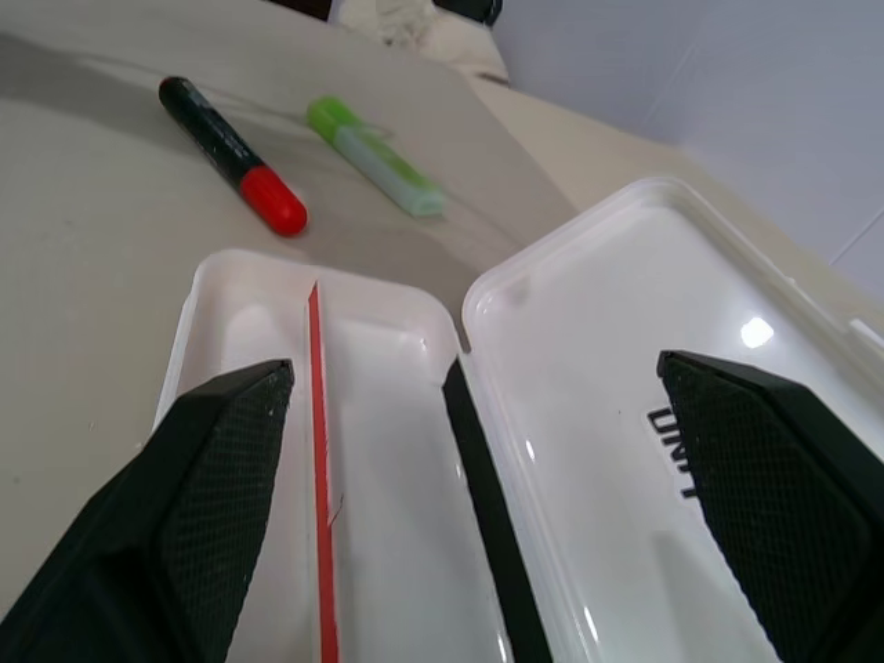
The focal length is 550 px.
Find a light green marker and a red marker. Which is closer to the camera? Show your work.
Light green marker: at (373, 155), depth ≈ 31.2 cm
Red marker: at (228, 155), depth ≈ 25.3 cm
Compare the depths: 25.3 < 31.2
Answer: red marker
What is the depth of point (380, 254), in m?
0.26
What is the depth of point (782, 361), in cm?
13.4
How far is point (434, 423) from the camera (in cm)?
18.8
